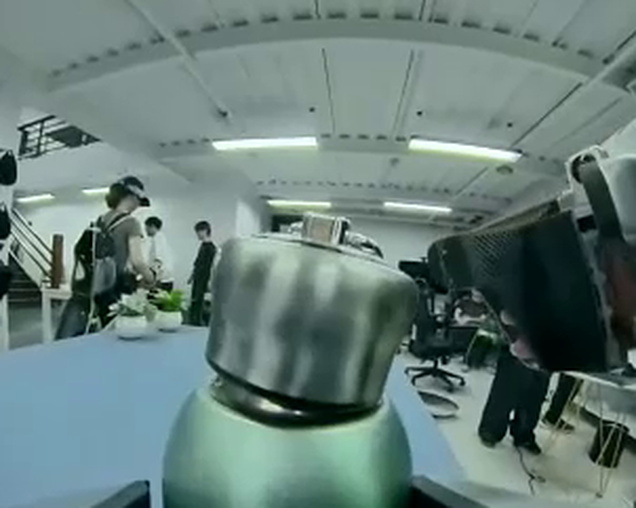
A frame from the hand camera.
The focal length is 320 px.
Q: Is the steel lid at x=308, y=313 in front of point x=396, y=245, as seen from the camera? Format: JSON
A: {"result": true}
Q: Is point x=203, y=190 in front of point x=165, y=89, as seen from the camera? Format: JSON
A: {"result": false}
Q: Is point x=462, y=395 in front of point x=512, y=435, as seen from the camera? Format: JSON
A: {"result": false}
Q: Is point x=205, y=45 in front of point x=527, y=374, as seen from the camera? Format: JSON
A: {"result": false}
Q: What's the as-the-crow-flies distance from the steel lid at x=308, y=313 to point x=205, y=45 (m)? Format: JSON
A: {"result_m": 2.92}
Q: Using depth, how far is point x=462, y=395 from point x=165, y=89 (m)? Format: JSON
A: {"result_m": 4.33}
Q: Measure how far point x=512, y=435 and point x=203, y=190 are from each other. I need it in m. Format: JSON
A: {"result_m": 5.16}
